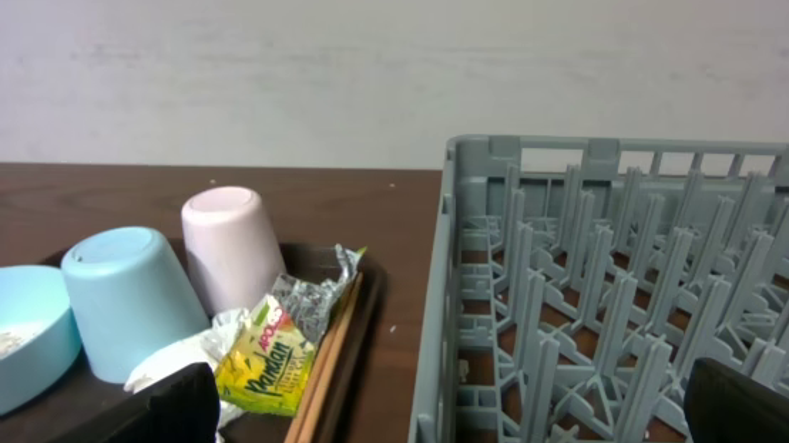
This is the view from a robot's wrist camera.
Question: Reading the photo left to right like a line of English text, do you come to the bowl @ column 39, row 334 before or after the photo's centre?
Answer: before

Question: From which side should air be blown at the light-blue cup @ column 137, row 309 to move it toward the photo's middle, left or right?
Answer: left

